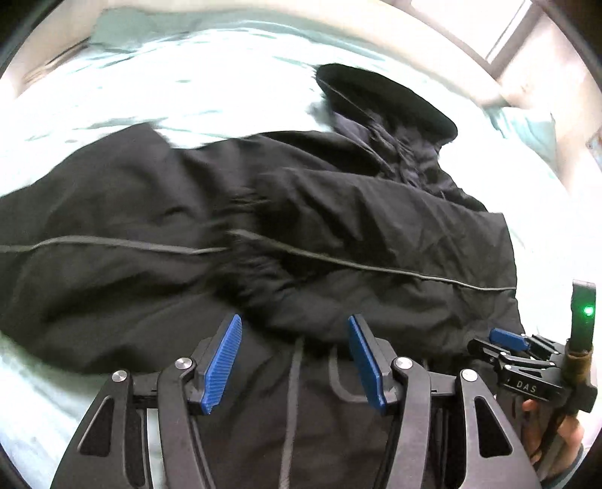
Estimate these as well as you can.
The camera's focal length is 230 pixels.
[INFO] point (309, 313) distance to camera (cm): 14.9
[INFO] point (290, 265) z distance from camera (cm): 16.1
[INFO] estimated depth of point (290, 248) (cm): 16.0
